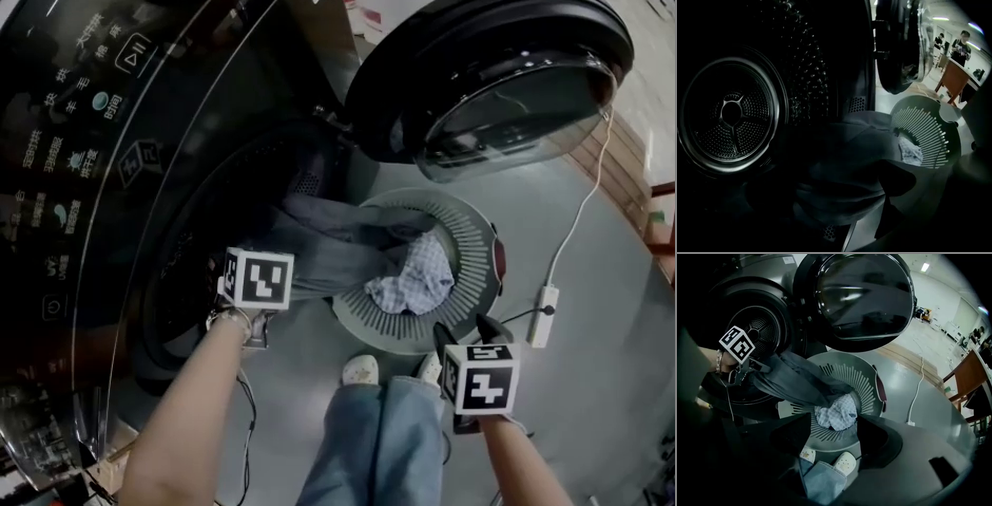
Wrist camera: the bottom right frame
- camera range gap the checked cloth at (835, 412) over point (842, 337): 12.7 cm
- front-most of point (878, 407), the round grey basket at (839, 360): Point (878, 407)
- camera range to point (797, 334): 27.0 cm
